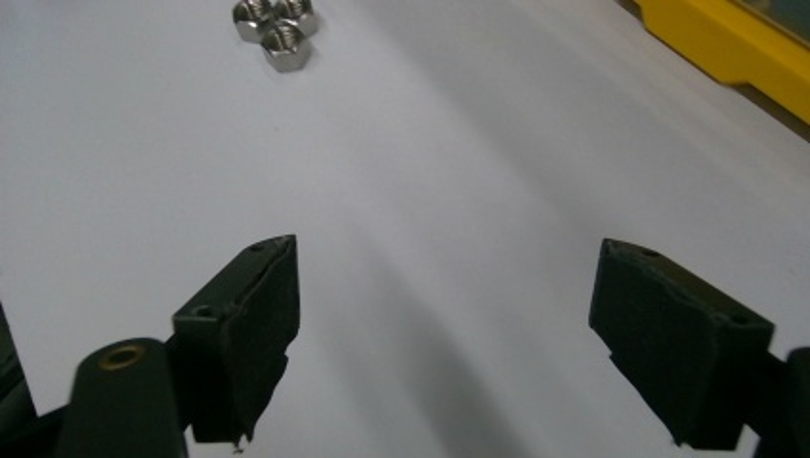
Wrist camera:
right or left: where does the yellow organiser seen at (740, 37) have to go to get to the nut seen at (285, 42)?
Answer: Left.
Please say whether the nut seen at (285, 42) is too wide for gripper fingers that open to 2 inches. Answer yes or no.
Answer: No.
